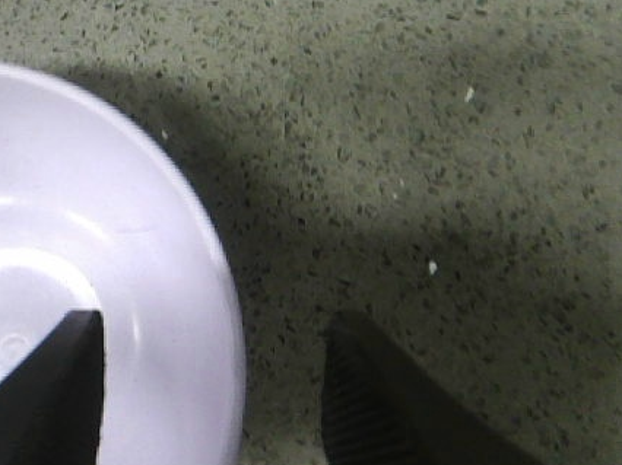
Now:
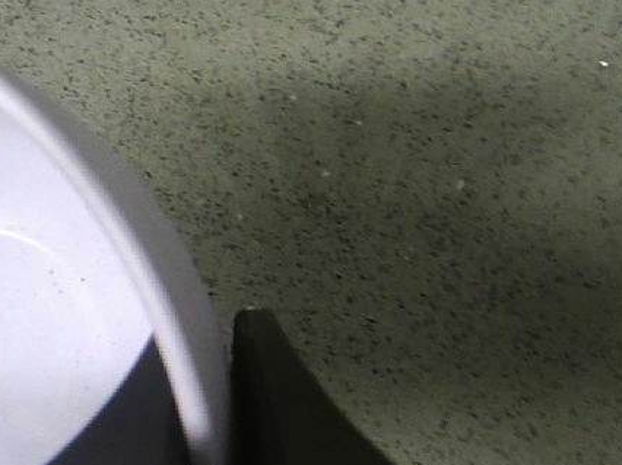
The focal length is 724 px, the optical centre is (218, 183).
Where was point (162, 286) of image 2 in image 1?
moved
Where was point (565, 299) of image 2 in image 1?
[606, 253]
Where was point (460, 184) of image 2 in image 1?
[469, 94]
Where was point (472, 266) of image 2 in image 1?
[482, 206]
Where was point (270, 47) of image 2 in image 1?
out of view
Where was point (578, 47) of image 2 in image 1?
out of view
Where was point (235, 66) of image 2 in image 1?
out of view
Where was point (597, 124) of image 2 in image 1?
out of view
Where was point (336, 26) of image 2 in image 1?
out of view
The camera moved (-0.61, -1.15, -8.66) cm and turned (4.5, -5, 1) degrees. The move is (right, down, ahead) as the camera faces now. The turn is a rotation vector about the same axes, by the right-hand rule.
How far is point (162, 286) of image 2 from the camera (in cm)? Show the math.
In image 1: it moved, so can't triangulate
Depth ≈ 8.7 cm
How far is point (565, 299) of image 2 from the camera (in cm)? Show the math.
In image 1: (606, 253)
Lens distortion: small
Without the rotation = (606, 253) rotated by (-4.5, 5, -1) degrees = (698, 309)
Shift in x = 698 - 565 = 133 px
Pixels from centre = 698 - 218 = 480 px
Depth = (focal length · move right - pixels from centre · move ahead) / shift = (724 · (-0.61) - 480 · (-8.66)) / 133 = (-441.64 - (-4156.8)) / 133 = 3715.16 / 133 = 27.9 cm
